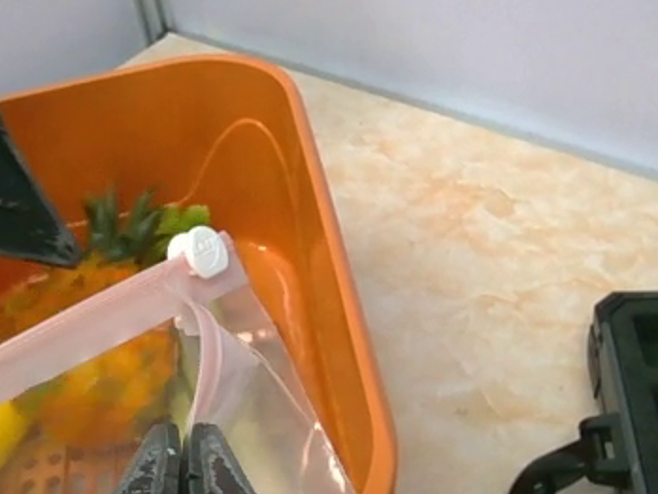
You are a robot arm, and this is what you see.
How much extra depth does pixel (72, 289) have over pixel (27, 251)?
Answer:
189 mm
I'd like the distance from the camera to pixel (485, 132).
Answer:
727 mm
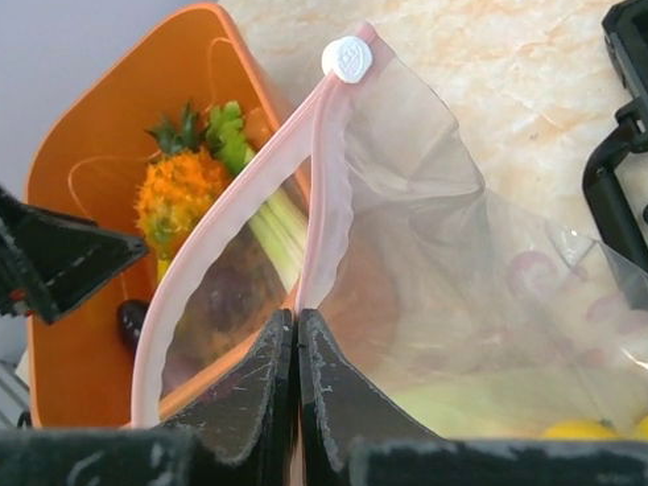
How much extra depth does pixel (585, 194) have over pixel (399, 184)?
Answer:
211 mm
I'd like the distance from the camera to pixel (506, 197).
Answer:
474 mm
